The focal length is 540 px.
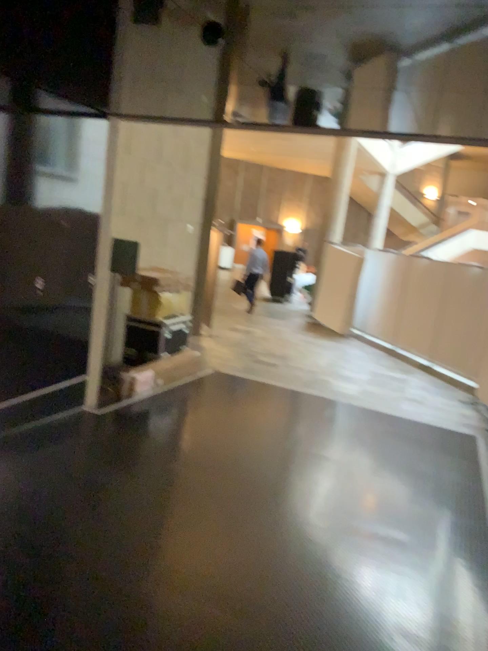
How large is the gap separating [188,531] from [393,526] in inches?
58.3

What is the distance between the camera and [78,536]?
3176 millimetres

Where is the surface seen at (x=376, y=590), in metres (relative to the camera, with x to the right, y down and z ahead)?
(0.74, 1.51, 3.09)

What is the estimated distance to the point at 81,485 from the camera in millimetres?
3828

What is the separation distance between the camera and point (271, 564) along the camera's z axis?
3.20m

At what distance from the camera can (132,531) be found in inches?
130

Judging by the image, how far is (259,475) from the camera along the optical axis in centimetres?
441

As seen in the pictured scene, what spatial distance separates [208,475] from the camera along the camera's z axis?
14.0ft

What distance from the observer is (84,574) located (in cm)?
283

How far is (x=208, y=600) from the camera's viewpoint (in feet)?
9.16

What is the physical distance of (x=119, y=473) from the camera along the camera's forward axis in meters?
4.09

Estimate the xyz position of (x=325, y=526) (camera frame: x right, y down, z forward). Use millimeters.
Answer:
(551, 1393, 3740)

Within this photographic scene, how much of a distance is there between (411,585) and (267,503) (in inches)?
45.5

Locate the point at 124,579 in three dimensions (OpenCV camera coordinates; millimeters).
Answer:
(-629, 1337, 2842)
